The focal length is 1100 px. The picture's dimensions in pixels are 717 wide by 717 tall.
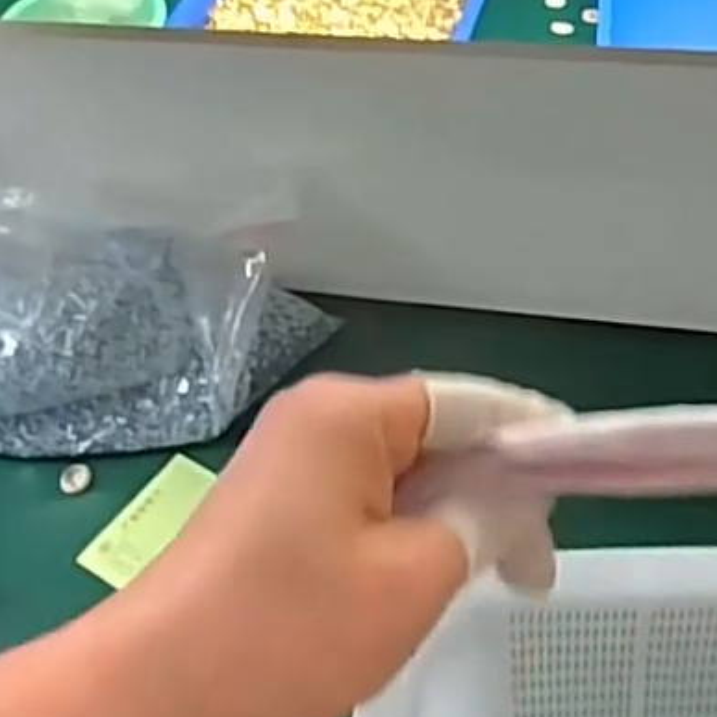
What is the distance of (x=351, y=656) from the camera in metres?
0.253

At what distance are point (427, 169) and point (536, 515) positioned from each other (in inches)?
22.35

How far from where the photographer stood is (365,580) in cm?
25.3

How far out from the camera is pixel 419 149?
2.672ft

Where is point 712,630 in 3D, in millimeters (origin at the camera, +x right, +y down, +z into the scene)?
(158, 120, 499)

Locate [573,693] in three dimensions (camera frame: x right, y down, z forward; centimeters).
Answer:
(10.2, 15.7, 53.7)

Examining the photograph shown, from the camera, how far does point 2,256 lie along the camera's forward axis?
0.797 metres

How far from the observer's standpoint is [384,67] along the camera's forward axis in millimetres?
788

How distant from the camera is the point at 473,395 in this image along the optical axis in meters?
0.276

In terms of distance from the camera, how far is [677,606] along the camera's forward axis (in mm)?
496

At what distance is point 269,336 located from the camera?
78.3 cm

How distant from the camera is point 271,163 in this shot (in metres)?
0.766

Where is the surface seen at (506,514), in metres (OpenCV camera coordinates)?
(0.037, 0.038, 0.278)

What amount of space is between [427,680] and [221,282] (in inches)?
13.64

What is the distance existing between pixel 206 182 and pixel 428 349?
225mm
